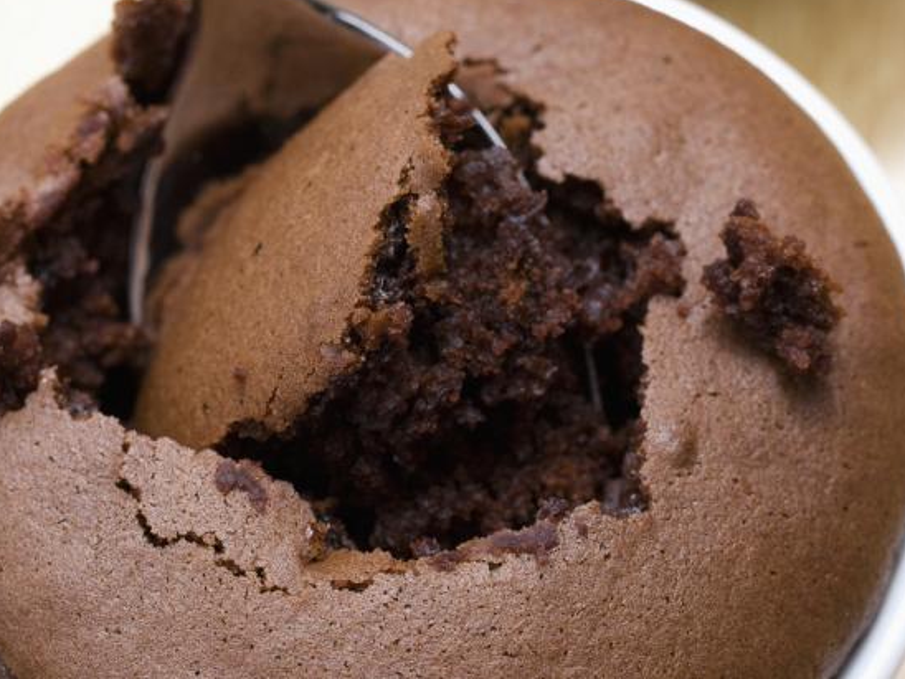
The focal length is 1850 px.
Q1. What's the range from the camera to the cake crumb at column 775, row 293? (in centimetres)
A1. 15.4 cm

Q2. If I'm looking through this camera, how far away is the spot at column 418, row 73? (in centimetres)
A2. 15.9 cm

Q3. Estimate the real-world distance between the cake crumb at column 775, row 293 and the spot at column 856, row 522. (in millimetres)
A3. 20 mm

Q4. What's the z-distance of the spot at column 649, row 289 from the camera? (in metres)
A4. 0.160 m

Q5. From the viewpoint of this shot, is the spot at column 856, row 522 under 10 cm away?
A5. no

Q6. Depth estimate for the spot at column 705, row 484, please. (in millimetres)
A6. 152 mm

